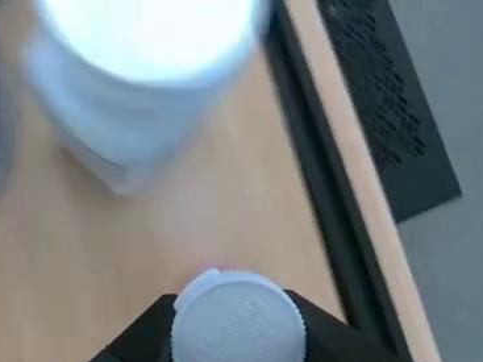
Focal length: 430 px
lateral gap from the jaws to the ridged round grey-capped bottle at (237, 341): 0.1 centimetres to the right
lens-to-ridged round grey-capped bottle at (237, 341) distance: 8.3 centimetres
